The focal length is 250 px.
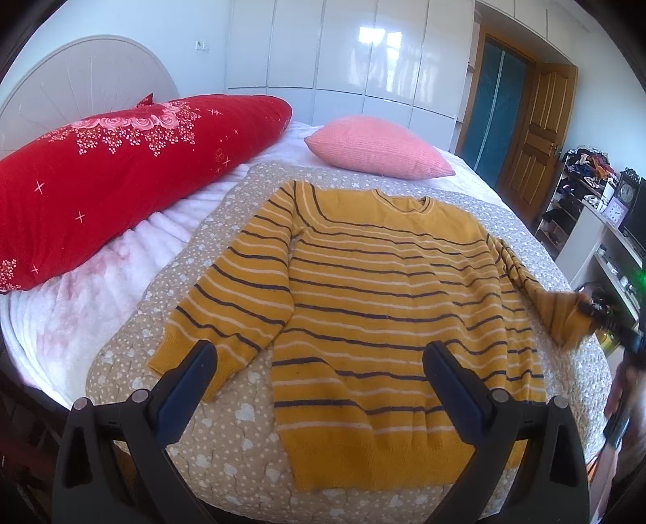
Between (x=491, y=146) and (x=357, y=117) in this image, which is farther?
(x=491, y=146)

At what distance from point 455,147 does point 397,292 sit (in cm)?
289.5

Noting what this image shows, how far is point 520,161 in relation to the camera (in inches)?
80.93

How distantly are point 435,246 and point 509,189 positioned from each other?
3.04 meters

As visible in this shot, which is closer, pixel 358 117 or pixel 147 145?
pixel 147 145

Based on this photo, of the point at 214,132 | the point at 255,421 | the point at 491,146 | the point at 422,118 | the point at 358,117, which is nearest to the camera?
the point at 255,421

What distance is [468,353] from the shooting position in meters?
0.24

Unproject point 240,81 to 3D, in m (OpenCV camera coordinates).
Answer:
(-0.728, -1.746, 1.712)

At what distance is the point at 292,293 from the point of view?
0.993ft

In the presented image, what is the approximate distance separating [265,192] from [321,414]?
0.45m

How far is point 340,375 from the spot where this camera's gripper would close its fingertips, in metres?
0.11

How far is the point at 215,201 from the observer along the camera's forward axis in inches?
18.84

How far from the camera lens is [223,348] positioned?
8.81 inches

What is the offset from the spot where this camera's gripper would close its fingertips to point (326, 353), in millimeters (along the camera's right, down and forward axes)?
(7, 49, 112)

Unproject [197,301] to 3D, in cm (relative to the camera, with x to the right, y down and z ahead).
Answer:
(-14.2, 3.6, 26.2)

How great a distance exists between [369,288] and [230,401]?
21.6 centimetres

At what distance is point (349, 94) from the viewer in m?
1.72

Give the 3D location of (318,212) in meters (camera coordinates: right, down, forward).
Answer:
(-0.002, -0.110, 0.459)

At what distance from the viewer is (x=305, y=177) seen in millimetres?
566

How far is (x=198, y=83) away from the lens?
1401 millimetres

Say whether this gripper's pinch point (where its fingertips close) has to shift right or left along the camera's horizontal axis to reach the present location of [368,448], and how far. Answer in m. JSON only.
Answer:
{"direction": "right", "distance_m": 0.041}

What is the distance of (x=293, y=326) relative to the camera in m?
0.26

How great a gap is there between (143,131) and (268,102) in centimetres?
66.2

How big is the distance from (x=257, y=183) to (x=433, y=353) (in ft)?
1.77

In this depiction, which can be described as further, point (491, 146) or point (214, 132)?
point (491, 146)

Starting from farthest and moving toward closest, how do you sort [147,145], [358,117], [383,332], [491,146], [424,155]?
1. [491,146]
2. [358,117]
3. [424,155]
4. [147,145]
5. [383,332]

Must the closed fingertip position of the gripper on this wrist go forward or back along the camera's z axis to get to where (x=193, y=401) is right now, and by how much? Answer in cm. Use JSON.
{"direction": "back", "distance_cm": 5.5}
